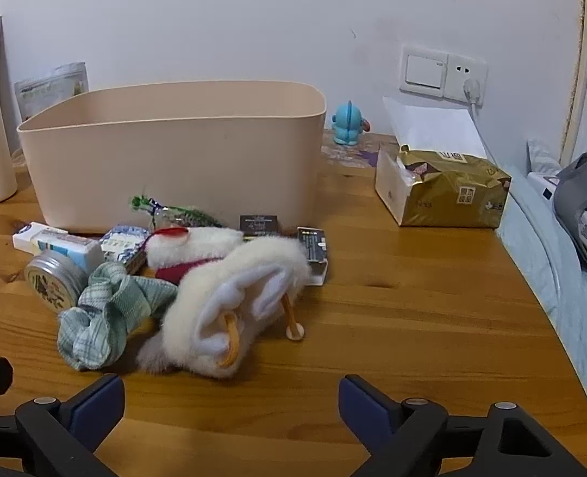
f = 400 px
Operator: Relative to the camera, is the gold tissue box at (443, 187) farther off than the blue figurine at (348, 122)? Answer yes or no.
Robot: no
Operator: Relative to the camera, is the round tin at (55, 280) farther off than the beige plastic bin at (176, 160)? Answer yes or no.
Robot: no
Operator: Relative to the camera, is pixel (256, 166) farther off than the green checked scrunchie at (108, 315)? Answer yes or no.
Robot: yes
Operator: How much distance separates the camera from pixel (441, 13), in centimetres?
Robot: around 62.7 centimetres
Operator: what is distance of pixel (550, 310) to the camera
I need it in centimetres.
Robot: around 40.1 centimetres
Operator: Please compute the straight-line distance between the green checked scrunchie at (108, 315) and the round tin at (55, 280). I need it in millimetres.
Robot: around 61 millimetres
